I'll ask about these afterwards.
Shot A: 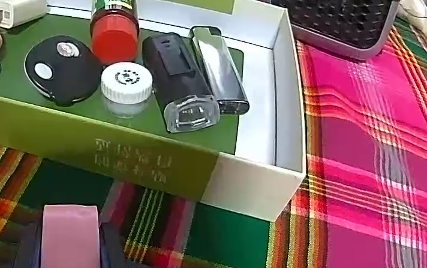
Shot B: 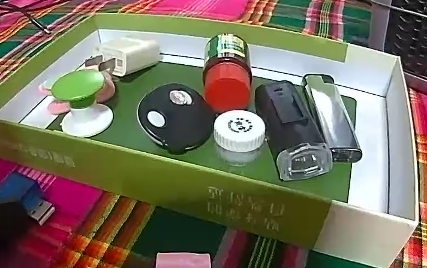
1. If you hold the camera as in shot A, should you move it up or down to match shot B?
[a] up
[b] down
[a] up
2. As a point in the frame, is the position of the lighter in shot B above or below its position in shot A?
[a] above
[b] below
[b] below
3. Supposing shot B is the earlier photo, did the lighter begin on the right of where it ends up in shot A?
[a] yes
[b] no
[a] yes
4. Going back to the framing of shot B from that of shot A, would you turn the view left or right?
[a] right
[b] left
[b] left
